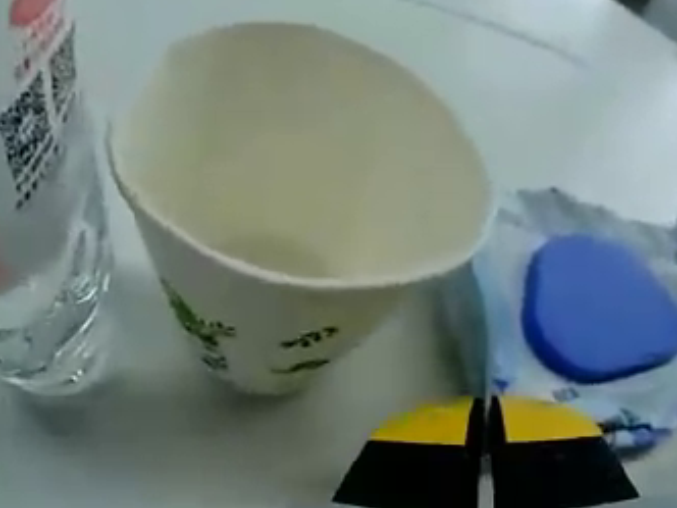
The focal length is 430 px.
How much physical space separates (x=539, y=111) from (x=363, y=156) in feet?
0.752

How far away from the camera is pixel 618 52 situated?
481 mm

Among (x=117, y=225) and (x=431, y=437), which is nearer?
(x=431, y=437)

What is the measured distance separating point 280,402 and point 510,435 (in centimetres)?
6.7

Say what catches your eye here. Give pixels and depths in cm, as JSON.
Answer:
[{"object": "wet-wipe pack", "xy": [600, 315], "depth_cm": 15.2}, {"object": "cream paper cup", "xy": [296, 221], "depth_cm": 12.4}]

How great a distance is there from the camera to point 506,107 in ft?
0.846

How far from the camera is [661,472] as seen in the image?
12.9 cm

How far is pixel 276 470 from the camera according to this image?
0.111m

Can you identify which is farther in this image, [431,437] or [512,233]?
[512,233]

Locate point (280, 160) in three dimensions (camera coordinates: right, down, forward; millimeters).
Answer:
(-16, -24, 110)

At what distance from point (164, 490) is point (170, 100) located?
0.314ft

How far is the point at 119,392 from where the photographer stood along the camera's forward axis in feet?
0.364

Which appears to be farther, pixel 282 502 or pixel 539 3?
pixel 539 3

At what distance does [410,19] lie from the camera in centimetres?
29.5

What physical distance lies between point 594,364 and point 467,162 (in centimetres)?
10.7

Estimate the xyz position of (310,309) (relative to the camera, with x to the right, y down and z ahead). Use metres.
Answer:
(-0.004, 0.008, 0.064)

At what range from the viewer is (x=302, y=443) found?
0.118 metres

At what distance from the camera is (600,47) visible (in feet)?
1.475
